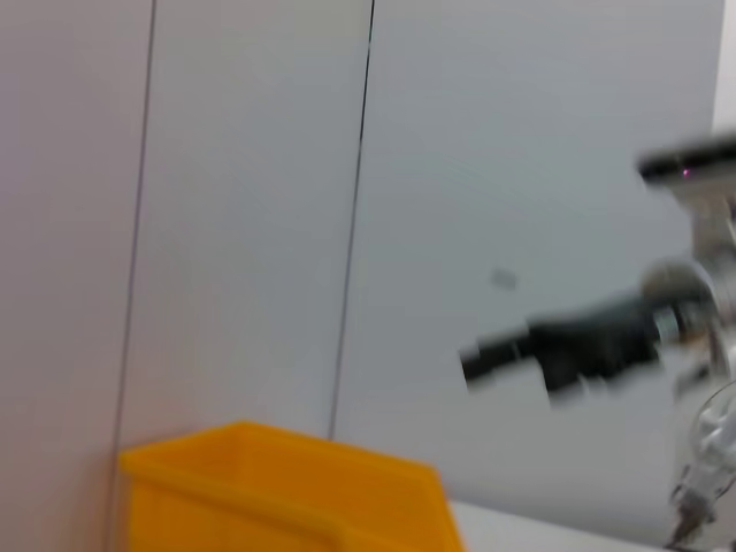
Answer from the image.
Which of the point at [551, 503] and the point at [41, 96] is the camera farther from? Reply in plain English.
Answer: The point at [551, 503] is further.
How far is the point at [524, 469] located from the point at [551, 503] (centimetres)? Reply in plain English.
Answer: Looks like 4.5 cm.
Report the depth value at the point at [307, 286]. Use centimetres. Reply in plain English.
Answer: It's roughly 78.7 cm from the lens.
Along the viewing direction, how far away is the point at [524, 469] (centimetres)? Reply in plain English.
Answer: 80.9 cm, roughly.
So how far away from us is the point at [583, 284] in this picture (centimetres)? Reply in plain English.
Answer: It's about 79.4 cm away.
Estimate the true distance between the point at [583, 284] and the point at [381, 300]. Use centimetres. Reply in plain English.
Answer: Looks like 23.9 cm.
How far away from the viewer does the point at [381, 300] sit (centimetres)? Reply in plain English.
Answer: Roughly 87.0 cm from the viewpoint.
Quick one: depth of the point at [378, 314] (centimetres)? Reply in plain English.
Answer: The depth is 87.1 cm.
